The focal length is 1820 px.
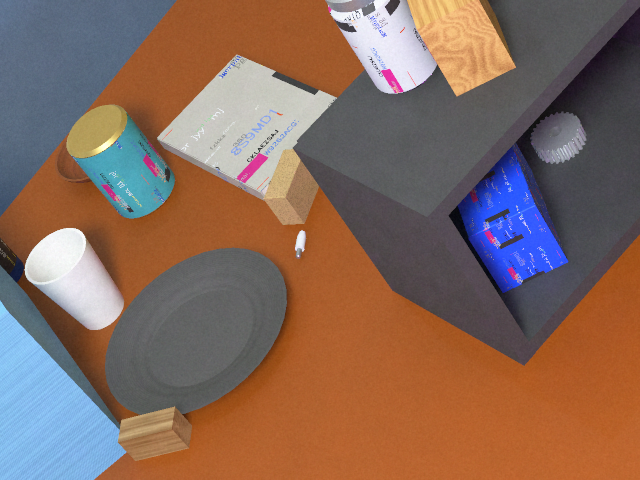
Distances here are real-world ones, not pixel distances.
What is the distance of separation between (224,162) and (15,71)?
24.41 inches

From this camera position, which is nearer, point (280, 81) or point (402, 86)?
point (402, 86)

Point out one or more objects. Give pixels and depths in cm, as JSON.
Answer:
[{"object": "can", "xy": [121, 161], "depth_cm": 190.6}, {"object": "gear", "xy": [558, 137], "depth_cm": 170.0}]

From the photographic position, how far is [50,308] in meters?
1.939

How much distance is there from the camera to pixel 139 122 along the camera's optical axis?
2.079 metres

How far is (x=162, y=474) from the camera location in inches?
67.17

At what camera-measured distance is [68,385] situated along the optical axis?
167.6cm

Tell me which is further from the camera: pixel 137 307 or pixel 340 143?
pixel 137 307

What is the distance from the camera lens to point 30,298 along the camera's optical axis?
1966mm

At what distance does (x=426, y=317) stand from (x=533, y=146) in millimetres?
191

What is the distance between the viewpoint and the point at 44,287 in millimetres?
1821

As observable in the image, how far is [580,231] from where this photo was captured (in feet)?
5.369

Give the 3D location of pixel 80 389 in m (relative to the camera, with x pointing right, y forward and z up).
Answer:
(-0.221, 1.685, -0.138)

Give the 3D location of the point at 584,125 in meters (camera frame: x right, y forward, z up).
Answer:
(0.249, 1.720, 0.108)

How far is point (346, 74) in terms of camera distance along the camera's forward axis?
1961mm

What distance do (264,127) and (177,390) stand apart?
329 millimetres

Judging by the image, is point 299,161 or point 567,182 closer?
point 567,182

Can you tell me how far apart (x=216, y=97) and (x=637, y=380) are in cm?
67.7
